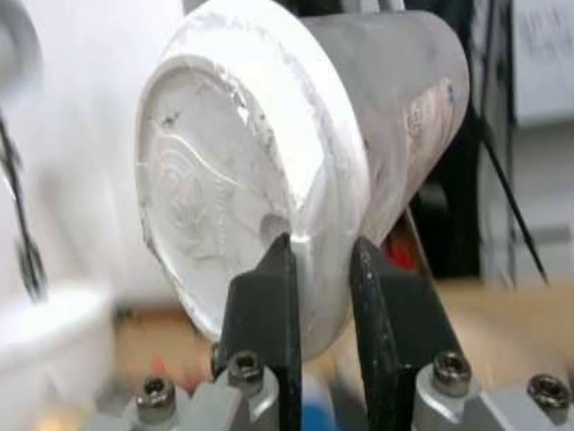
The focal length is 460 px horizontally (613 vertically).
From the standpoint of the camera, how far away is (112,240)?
2.990 ft

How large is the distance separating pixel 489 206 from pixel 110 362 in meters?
2.207

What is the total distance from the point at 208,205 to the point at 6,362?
19.02 inches

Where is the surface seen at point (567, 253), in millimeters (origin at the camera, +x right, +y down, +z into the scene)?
(1528, 156, 2471)

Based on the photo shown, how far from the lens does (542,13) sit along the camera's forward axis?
213.7 centimetres

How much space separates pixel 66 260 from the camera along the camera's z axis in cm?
95.0

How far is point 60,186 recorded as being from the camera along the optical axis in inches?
36.37

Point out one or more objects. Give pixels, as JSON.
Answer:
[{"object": "clear plastic cup", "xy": [283, 164]}]

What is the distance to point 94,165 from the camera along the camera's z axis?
89.4cm

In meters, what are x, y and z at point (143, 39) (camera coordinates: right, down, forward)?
(-0.256, -0.235, 0.822)

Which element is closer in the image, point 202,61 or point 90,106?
point 202,61

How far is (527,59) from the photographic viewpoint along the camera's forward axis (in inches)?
86.12

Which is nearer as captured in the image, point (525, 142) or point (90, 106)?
point (90, 106)

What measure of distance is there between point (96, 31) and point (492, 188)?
6.879 ft

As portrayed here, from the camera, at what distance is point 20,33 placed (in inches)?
23.65

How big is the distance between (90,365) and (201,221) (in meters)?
0.506

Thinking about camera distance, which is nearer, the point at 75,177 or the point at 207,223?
the point at 207,223

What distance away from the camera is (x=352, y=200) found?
0.437ft
